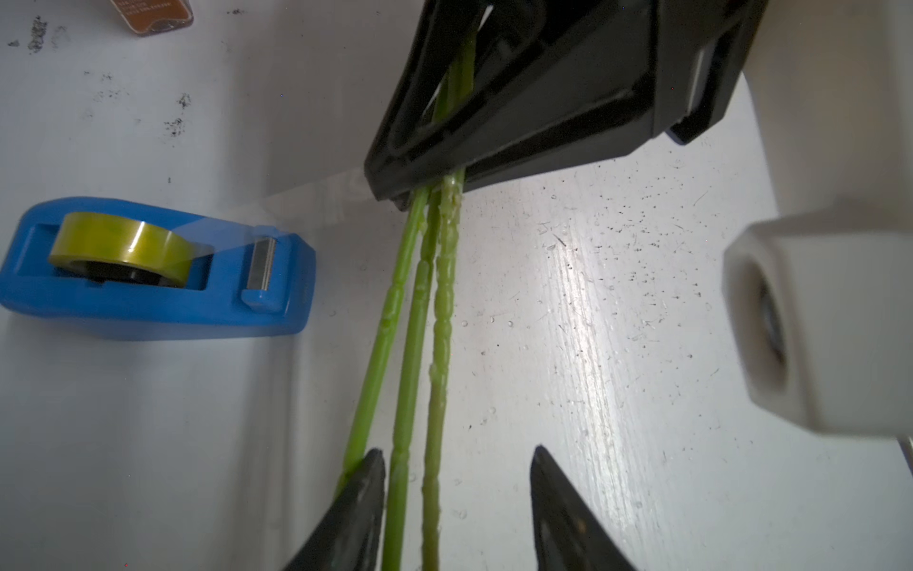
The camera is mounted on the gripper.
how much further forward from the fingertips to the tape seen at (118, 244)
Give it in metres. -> About 0.064m.
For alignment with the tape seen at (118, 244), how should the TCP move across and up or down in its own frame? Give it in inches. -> 5.5in left, then 1.6in up.
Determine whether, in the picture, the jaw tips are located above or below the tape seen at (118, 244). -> Below.
